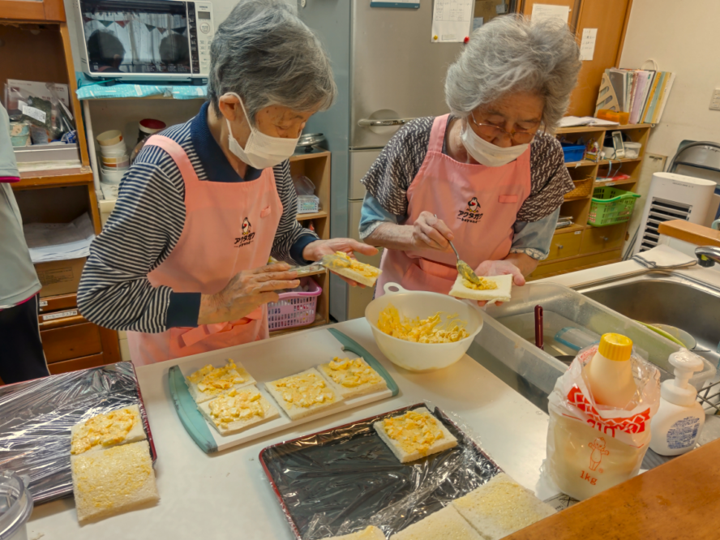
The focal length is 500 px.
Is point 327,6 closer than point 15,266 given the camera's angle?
No

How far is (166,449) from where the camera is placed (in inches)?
40.1

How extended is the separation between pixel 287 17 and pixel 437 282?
1000mm

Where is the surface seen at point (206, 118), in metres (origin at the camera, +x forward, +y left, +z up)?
(1.27, 0.39, 0.39)

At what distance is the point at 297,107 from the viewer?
1.17 meters

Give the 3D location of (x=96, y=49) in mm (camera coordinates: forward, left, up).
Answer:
(2471, 1317, 1103)

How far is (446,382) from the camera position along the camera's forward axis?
1.28m

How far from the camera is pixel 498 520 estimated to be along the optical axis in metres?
0.86

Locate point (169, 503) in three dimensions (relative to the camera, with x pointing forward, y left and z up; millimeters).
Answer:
(895, 343, -422)

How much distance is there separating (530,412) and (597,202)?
12.1 feet

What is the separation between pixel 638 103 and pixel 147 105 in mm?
3871

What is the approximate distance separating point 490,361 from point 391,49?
7.28ft

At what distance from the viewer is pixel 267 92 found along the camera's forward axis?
1.12 metres

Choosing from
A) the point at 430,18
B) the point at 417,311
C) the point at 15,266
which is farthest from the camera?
the point at 430,18

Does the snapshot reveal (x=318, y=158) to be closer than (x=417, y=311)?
No

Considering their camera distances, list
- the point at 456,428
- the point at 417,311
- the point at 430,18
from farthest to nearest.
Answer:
1. the point at 430,18
2. the point at 417,311
3. the point at 456,428

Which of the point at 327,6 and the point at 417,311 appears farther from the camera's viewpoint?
the point at 327,6

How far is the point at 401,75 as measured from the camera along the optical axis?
3051 millimetres

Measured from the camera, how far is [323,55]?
1.17m

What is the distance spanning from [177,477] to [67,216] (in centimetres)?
256

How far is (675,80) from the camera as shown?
4139 mm

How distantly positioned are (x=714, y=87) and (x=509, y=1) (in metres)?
1.74

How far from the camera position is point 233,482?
0.94 meters
